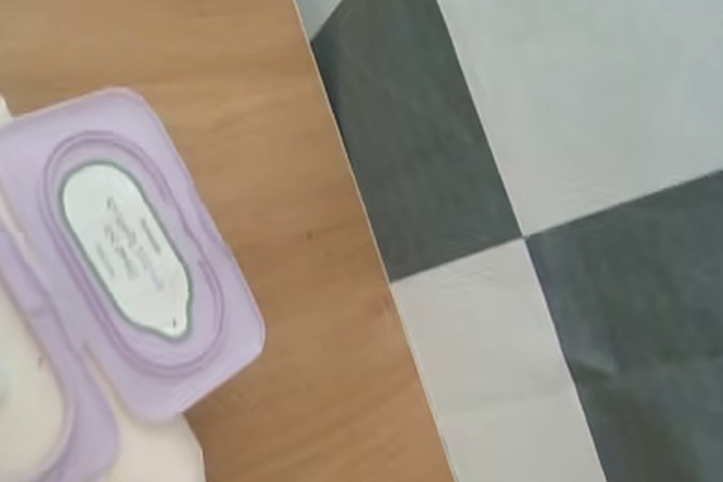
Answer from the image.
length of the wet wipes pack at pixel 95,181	110mm
